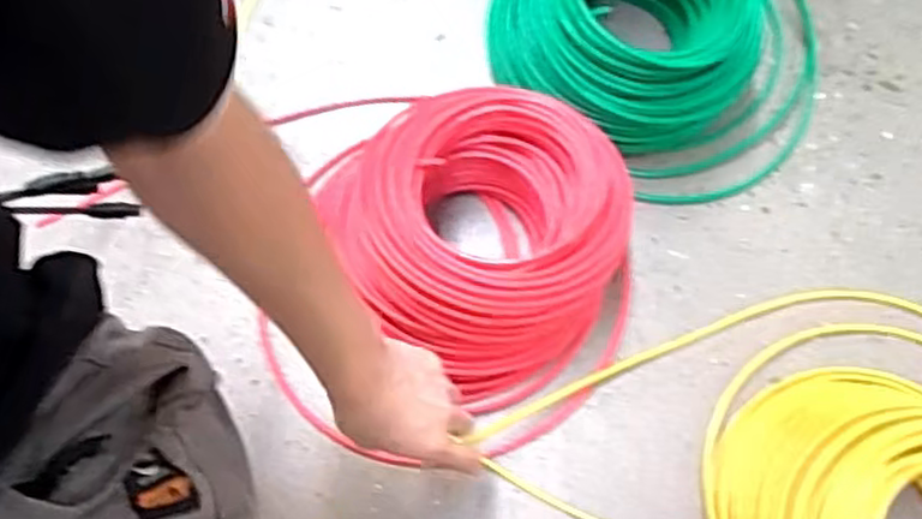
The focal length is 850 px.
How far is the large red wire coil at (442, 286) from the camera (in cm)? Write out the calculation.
Edge pixels: (369, 138), (582, 342)
Actual span ≈ 27.4 cm
Span in the image = √((582 − 369)² + (342 − 138)²) = 295 px
Distance from the camera = focal length × actual span ÷ span in the image = 850 × 27.4 ÷ 295 = 78.9 cm
